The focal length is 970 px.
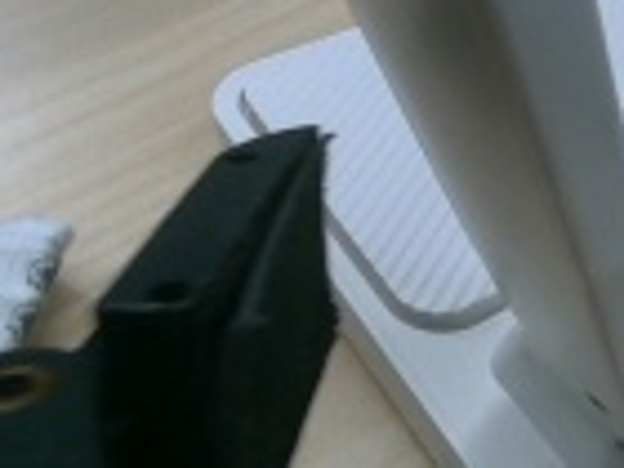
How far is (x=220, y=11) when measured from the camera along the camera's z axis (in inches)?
11.60

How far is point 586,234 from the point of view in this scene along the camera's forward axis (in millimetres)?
104

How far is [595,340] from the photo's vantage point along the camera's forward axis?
120 mm

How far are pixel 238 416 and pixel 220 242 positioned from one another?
0.01m

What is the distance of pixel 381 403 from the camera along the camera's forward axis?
0.654 ft

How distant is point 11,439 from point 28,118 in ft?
0.71

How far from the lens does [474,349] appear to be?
0.600 ft

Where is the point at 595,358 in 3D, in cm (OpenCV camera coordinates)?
(3.7, 1.7, 12.5)

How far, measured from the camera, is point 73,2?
30.6cm

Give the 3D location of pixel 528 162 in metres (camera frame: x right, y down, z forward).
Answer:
(0.023, -0.007, 0.099)

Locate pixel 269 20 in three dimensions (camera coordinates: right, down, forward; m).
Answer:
(-0.012, -0.063, 0.290)

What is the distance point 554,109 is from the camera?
3.63 inches

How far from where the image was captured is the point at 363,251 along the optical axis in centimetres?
19.8

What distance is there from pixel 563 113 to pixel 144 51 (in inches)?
8.27

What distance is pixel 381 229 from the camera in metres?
0.20

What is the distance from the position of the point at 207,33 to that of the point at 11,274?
101 mm

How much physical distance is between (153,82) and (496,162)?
0.18m

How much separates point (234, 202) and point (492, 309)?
0.11 m
